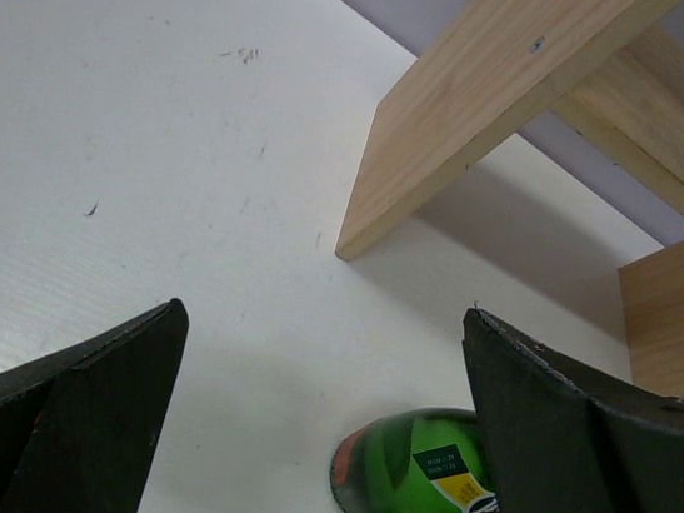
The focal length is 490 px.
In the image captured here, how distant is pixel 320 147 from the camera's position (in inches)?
17.55

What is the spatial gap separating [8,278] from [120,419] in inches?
8.74

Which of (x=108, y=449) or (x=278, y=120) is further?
(x=278, y=120)

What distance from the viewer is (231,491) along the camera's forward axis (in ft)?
0.946

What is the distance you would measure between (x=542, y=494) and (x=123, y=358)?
3.57 inches

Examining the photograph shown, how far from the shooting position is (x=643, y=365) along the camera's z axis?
0.540 meters

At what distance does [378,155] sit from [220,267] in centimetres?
17.0

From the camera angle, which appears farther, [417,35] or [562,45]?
[417,35]

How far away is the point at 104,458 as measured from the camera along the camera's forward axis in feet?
0.330

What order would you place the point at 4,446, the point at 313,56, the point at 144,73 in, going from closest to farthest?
the point at 4,446 → the point at 144,73 → the point at 313,56

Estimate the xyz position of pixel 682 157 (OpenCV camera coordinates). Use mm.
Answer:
(202, -59, 288)

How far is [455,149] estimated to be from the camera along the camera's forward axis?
29.7 centimetres

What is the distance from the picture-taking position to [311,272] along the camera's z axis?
38.3 centimetres

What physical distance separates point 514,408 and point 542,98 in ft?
0.646

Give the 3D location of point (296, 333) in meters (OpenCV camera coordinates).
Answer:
(-0.032, 0.055, 0.354)

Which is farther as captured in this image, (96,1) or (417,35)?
(417,35)

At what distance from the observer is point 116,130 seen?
13.77 inches

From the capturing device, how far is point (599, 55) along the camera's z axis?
0.229 metres

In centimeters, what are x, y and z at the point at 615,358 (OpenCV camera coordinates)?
(30.4, 11.3, 53.8)

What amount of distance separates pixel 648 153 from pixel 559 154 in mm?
411

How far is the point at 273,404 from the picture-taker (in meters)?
0.323

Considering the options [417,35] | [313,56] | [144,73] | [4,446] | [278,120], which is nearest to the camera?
[4,446]

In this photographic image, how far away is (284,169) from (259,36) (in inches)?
5.88
